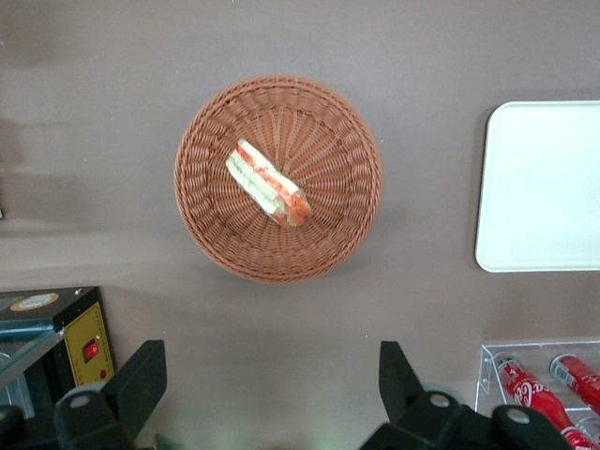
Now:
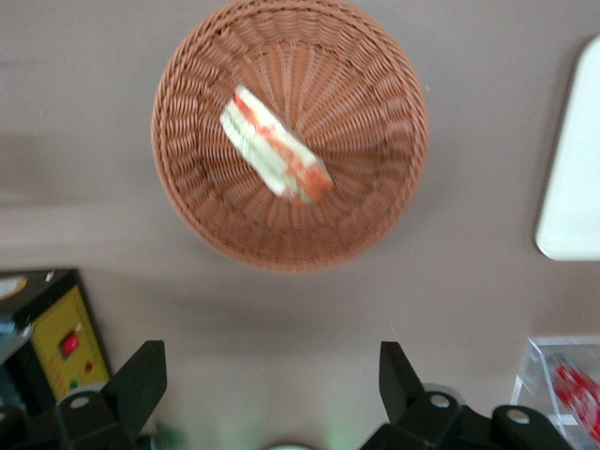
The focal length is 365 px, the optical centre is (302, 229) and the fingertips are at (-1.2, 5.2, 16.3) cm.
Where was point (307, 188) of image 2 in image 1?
[292, 211]
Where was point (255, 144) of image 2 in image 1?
[253, 180]
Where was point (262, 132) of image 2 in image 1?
[258, 171]
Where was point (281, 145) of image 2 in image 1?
[273, 180]
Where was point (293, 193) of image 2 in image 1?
[282, 214]
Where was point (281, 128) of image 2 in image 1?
[273, 168]
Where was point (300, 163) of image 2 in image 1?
[286, 191]
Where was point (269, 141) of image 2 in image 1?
[264, 176]
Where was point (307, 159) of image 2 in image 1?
[292, 189]
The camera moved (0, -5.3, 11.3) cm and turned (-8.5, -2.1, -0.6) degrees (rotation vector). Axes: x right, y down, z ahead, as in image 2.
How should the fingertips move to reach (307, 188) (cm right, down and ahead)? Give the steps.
Match in image 1: (292, 211)
Lens distortion: small
With the camera's turn undone = (292, 211) rotated by (8.5, 2.1, 0.6) degrees = (306, 156)
Shift in y = 156 - 188 = -32 px
Pixels from centre = 156 - 229 = -73 px
Depth = (focal length * move down - pixels from centre * move ahead) / shift = (365 * (-5.3) - (-73) * 11.3) / (-32) = (-1934.5 - (-824.9)) / (-32) = -1109.6 / (-32) = 34.7 cm
Right of the camera = (x - centre x) * depth / focal length = (307 - 302) * 34.7 / 365 = 0.5 cm
Down from the camera = (y - centre y) * depth / focal length = (188 - 229) * 34.7 / 365 = -3.9 cm
Offset = (right, down, depth) - fingertips = (0.5, -3.9, 34.7) - (-1.2, 5.2, 16.3) = (1.7, -9.1, 18.4) cm
If I closed now, would that point be between the fingertips? no
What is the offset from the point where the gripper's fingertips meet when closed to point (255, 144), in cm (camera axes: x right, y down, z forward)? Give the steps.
Match in image 1: (253, 180)
Lens distortion: small
With the camera's turn undone = (253, 180) rotated by (8.5, 2.1, 0.6) degrees = (266, 123)
Shift in y = 123 - 144 = -21 px
Pixels from centre = 123 - 229 = -106 px
Depth = (focal length * move down - pixels from centre * move ahead) / shift = (365 * (-5.3) - (-106) * 11.3) / (-21) = (-1934.5 - (-1197.8)) / (-21) = -736.7 / (-21) = 35.1 cm
Right of the camera = (x - centre x) * depth / focal length = (255 - 302) * 35.1 / 365 = -4.5 cm
Down from the camera = (y - centre y) * depth / focal length = (144 - 229) * 35.1 / 365 = -8.2 cm
Offset = (right, down, depth) - fingertips = (-4.5, -8.2, 35.1) - (-1.2, 5.2, 16.3) = (-3.3, -13.4, 18.8) cm
If I closed now, would that point be between the fingertips? no
